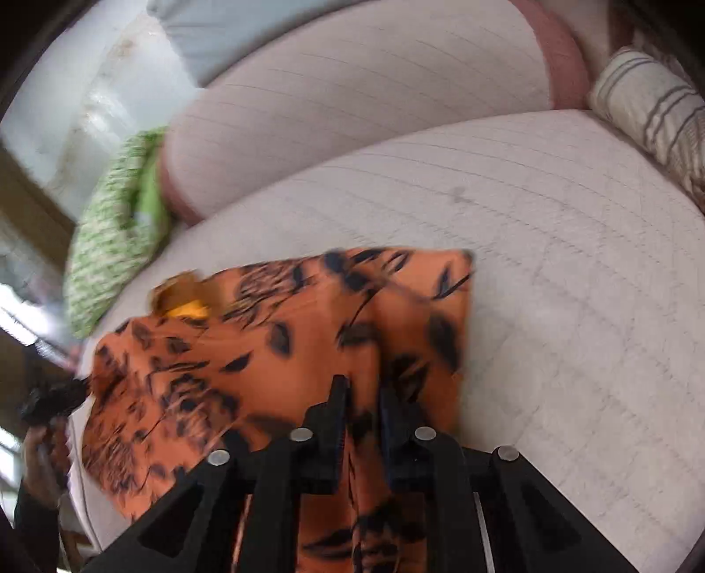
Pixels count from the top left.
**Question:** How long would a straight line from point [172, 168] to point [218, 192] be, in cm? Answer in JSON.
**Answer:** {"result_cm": 13.1}

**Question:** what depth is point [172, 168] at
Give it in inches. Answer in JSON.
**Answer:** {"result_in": 15.1}

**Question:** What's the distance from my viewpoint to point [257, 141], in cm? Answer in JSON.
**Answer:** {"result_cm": 33.3}

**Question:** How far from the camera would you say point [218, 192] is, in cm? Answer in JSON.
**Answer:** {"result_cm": 40.3}

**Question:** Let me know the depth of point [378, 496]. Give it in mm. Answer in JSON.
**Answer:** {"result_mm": 84}

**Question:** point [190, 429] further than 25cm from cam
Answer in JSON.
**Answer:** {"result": false}

